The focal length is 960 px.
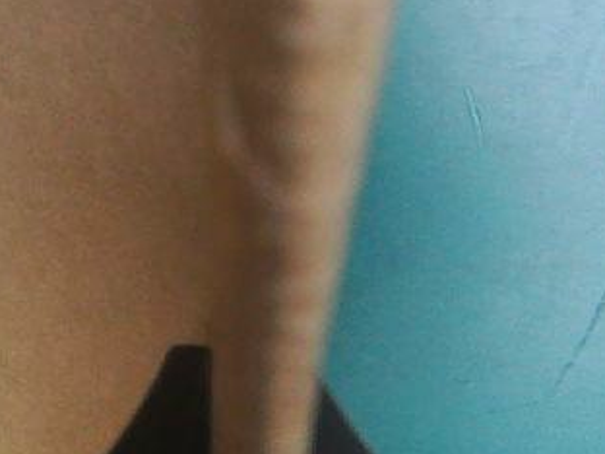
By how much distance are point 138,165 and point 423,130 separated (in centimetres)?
7.0

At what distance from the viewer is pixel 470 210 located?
231mm

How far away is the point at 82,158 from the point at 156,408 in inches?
5.67

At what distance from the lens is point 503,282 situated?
9.18 inches

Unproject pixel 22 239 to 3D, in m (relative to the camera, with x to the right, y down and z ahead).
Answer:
(-0.071, 0.003, 0.240)

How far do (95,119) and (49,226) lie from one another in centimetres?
3.0

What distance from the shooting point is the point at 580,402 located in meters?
0.237

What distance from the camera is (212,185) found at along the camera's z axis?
233mm

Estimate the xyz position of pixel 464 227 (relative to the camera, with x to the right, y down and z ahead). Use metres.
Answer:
(0.038, 0.000, 0.232)

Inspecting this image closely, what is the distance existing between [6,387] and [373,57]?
0.126m

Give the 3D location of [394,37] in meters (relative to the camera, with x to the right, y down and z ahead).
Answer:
(0.022, -0.044, 0.225)

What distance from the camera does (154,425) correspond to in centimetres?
9.7

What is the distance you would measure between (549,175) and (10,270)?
13.4 centimetres

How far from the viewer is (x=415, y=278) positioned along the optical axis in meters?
0.235

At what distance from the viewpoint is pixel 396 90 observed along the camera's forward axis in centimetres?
22.7

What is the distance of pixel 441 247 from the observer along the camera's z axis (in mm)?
233

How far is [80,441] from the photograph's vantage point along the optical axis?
9.73 inches
